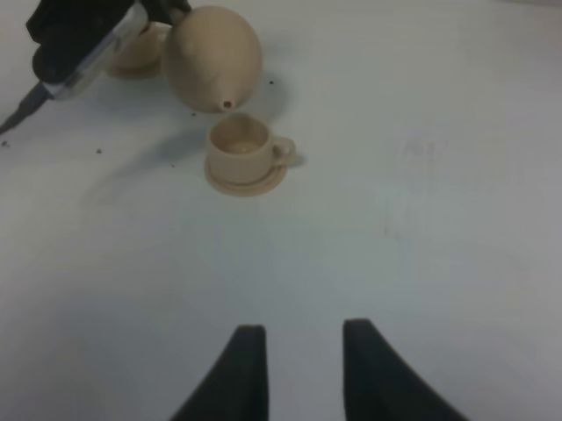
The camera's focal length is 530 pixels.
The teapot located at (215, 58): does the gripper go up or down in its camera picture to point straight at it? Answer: Up
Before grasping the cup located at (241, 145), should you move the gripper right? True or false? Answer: False
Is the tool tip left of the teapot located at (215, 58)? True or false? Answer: False
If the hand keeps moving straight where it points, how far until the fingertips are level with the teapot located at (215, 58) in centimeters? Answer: 32.2 cm
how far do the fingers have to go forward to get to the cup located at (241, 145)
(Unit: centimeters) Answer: 36.4 cm
